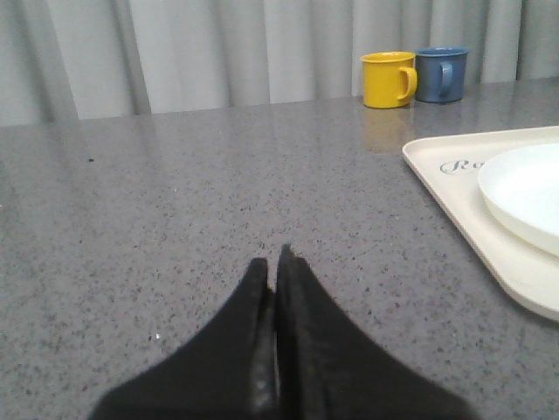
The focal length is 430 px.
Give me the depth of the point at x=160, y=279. 0.281 metres.
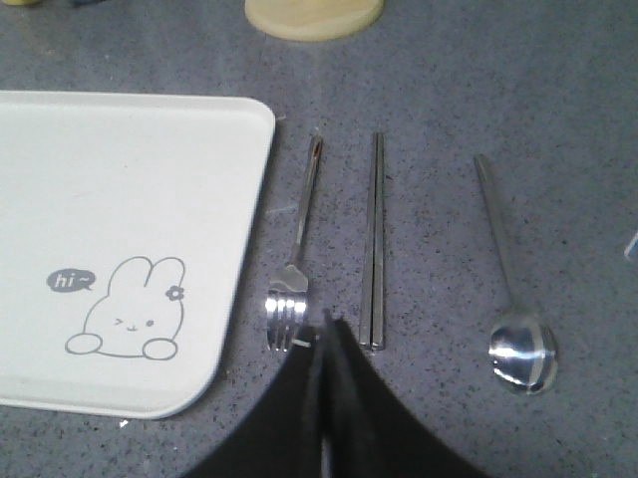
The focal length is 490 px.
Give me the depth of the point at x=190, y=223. 0.345 metres.
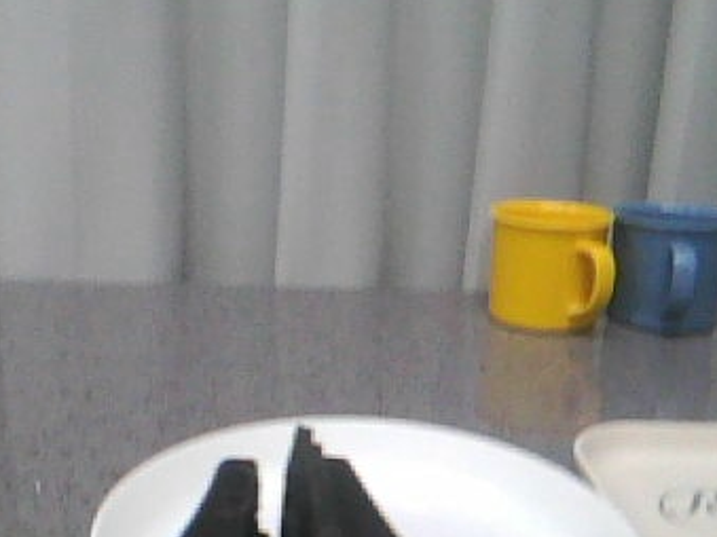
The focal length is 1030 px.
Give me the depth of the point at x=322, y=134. 0.715 metres.
